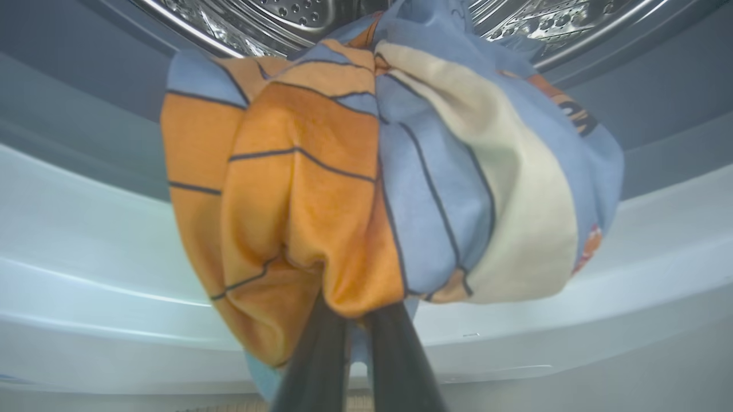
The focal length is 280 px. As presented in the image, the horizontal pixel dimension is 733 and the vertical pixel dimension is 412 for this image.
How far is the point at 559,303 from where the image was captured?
13.7cm

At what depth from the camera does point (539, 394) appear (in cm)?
36.0
